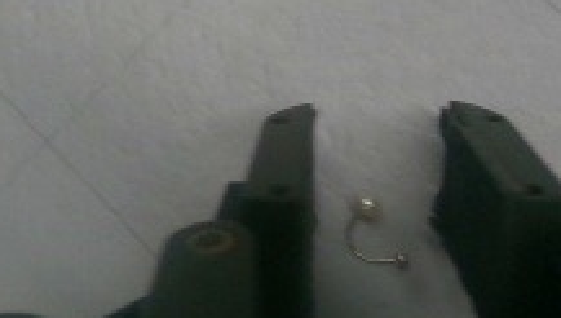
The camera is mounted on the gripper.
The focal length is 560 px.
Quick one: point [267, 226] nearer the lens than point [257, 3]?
yep
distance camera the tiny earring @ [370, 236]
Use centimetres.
11.1
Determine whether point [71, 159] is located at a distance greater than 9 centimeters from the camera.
yep
